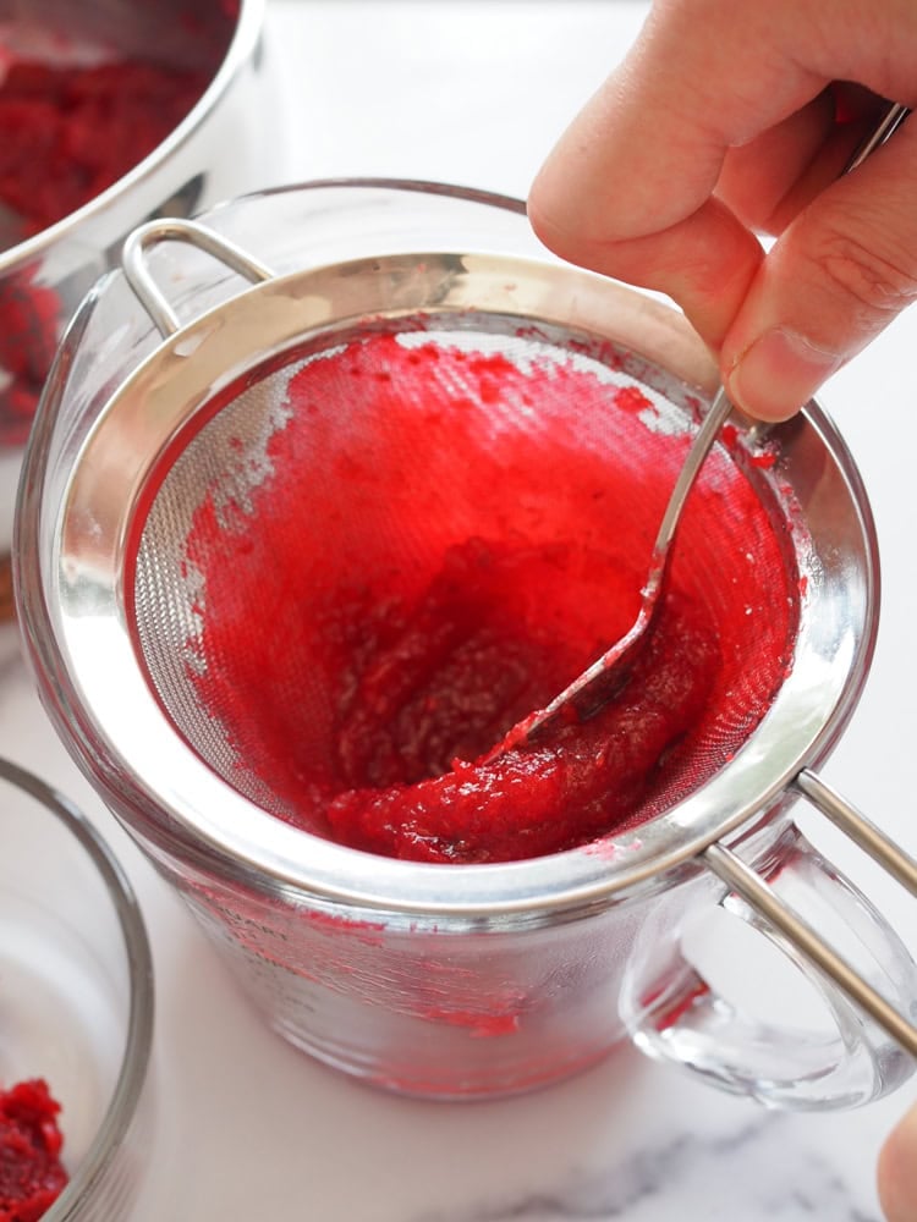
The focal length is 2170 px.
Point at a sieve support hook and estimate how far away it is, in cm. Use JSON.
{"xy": [191, 238], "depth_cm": 35.5}
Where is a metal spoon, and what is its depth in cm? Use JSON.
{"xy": [659, 562], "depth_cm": 34.8}
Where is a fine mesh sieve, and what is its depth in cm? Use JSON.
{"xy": [396, 535], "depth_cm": 38.5}
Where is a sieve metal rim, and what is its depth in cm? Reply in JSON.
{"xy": [262, 832], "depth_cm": 30.3}
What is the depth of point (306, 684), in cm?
37.6
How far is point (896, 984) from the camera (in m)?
0.299
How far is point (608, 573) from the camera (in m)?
0.377
